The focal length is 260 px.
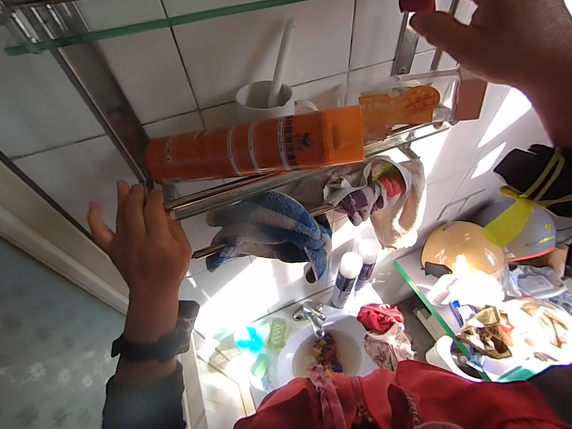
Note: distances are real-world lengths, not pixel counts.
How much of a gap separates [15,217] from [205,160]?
11.27 inches

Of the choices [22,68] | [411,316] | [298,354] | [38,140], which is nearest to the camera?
[22,68]

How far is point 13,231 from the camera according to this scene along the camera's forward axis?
1.191 ft

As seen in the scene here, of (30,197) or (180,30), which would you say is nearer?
(180,30)

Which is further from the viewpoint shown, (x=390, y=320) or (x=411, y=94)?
(x=390, y=320)

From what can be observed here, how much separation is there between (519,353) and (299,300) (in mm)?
721

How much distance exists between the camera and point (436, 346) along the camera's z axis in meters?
1.283

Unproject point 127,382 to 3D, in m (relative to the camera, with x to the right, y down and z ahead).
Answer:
(-0.195, 0.207, 0.322)

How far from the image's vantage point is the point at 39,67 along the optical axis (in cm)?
29.1

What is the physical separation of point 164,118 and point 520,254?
3.965ft

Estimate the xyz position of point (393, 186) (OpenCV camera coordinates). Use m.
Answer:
(0.205, -0.053, 0.498)

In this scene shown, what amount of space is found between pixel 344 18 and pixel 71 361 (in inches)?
25.92

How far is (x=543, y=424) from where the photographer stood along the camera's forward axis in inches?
7.93

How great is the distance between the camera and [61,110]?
32.4 cm

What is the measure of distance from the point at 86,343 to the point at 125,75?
1.507 ft

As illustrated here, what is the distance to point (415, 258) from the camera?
1.068 metres

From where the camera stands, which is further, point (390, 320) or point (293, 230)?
point (390, 320)

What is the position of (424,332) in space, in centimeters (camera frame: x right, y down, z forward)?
(80.1, 68.3, 150.8)

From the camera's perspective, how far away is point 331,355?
3.197 ft

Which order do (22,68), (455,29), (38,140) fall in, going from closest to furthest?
(455,29)
(22,68)
(38,140)

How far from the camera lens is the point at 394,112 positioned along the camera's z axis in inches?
15.35

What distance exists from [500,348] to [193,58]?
1.126m

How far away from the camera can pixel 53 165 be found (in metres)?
0.355
